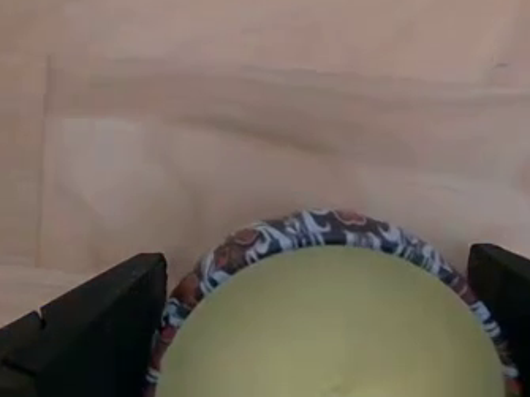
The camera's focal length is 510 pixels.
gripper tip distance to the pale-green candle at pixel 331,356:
32 mm.
